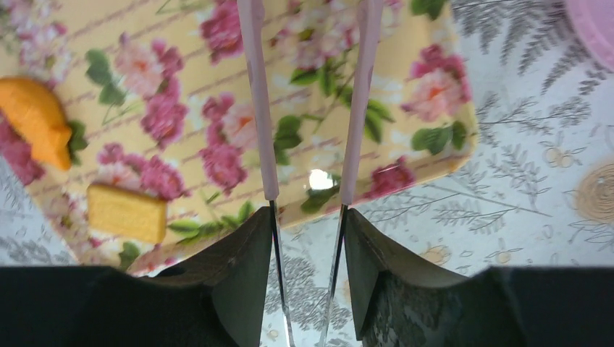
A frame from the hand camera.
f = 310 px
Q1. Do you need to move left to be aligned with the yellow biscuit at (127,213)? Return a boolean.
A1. True

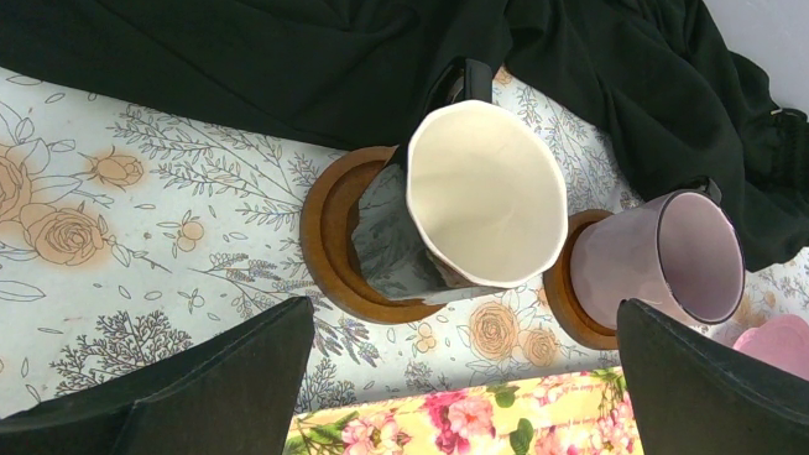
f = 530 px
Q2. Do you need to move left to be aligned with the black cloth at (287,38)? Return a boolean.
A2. True

